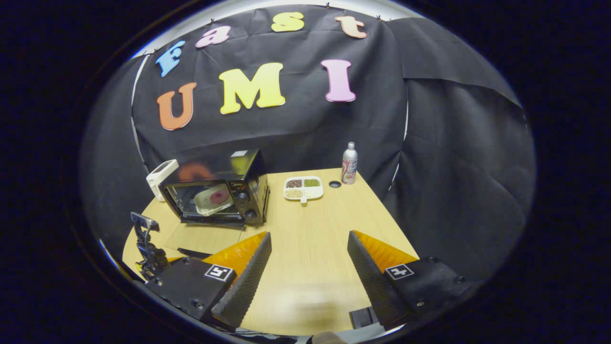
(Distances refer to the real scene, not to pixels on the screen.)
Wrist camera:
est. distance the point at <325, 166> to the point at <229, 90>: 71 cm.
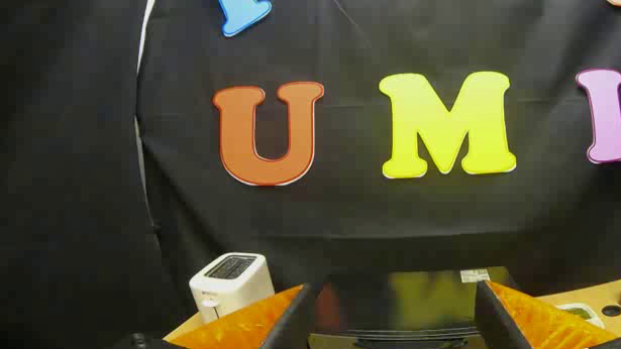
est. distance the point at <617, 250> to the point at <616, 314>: 32 cm.
